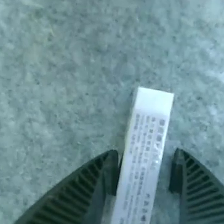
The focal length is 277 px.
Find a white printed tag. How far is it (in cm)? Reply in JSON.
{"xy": [143, 162], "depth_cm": 11.4}
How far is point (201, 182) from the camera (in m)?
0.10
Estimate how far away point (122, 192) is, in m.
0.12
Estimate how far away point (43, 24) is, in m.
0.14
